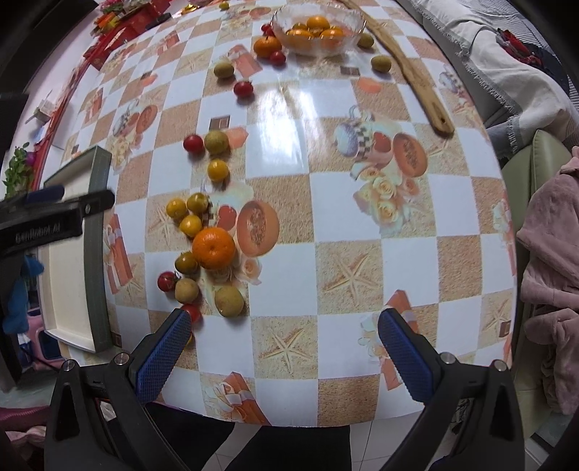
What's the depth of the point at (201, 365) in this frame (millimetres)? 207 millimetres
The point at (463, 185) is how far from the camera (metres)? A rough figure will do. 0.18 metres
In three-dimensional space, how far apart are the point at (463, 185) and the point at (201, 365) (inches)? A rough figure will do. 14 inches
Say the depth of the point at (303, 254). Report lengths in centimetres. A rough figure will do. 20 centimetres
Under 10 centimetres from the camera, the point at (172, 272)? nope
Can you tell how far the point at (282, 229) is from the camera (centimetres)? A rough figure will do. 21 centimetres
